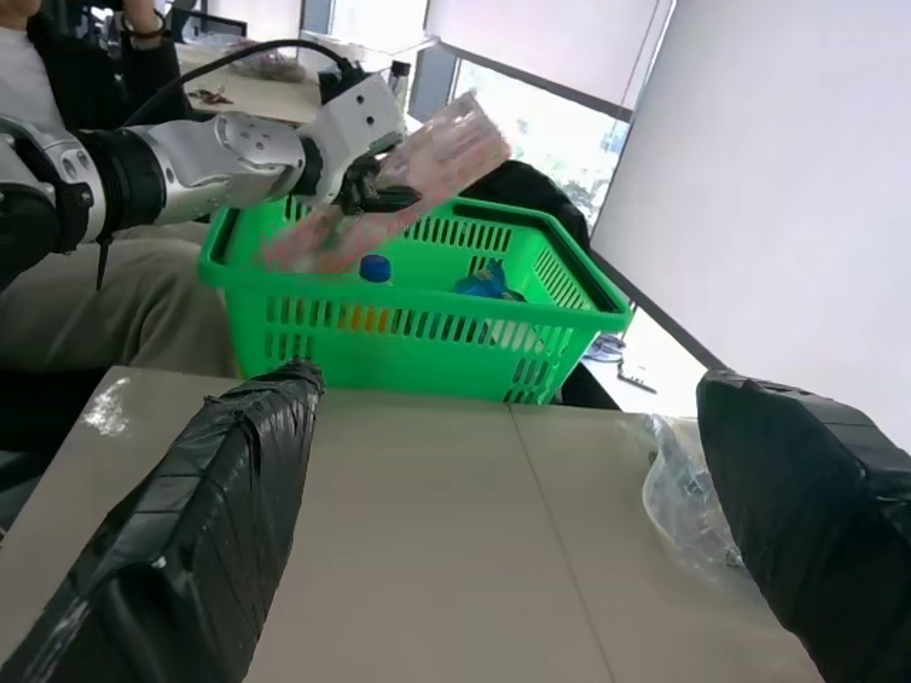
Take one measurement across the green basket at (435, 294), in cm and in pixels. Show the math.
Actual span ≈ 39.3 cm
Edges: (199, 273), (632, 313)
Apparent span = √((632 - 199)² + (313 - 273)²) = 435 px
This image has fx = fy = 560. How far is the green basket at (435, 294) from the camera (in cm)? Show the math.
Distance = focal length × actual span / apparent span = 560 × 39.3 / 435 = 50.6 cm
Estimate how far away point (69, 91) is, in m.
0.947
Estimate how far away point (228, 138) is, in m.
0.372
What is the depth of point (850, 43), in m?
0.735
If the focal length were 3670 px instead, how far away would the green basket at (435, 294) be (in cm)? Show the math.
Distance = focal length × actual span / apparent span = 3670 × 39.3 / 435 = 331.6 cm
